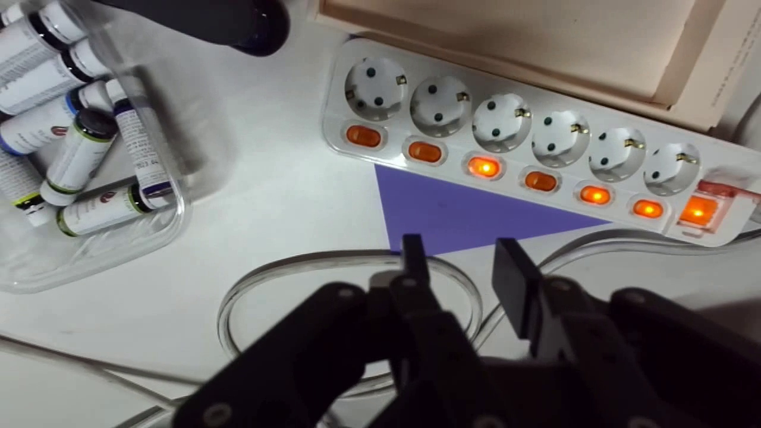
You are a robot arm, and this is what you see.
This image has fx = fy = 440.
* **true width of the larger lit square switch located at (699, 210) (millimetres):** 22
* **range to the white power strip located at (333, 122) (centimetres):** 27.8
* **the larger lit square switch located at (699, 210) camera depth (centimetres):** 31.5
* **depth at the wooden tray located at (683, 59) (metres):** 0.297
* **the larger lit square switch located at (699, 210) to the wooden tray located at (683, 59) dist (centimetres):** 10.7
